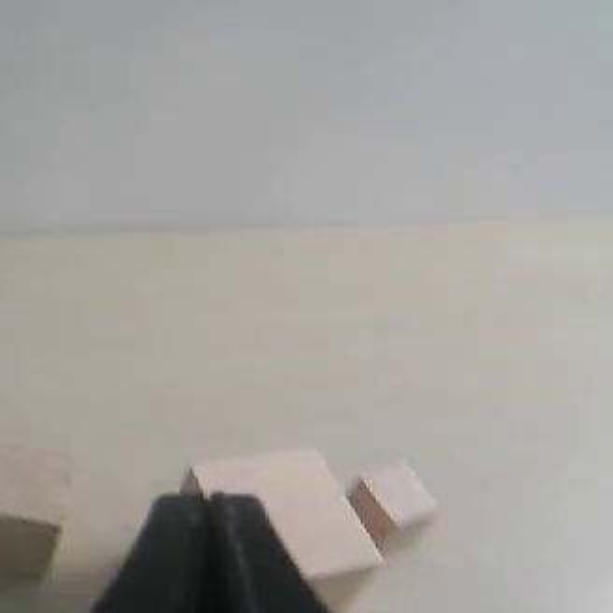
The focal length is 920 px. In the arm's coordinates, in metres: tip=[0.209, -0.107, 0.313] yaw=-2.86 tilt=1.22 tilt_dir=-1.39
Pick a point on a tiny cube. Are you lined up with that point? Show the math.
Tiny cube: at (19, 484)
Spot straight below the gripper: below the picture
Offset right in the picture ~ -0.024 m
Offset up in the picture ~ 0.234 m
Picture right, in the arm's axes = (cos(yaw), sin(yaw)) = (cos(-2.86), sin(-2.86)) = (-0.961, -0.278)
Picture up, in the arm's axes = (-sin(yaw), cos(yaw)) = (0.278, -0.961)
Move = offset right * picture right + offset up * picture up = -0.024 * (-0.961, -0.278) + 0.234 * (0.278, -0.961) = (0.088, -0.218) m
Target = tip + move = (0.209, -0.107) + (0.088, -0.218) = (0.297, -0.325) m
Distance to move = sqrt(0.088**2 + (-0.218)**2) = 0.235 m
Lined up (within 0.02 m)? 0.235 >= 0.02, so no
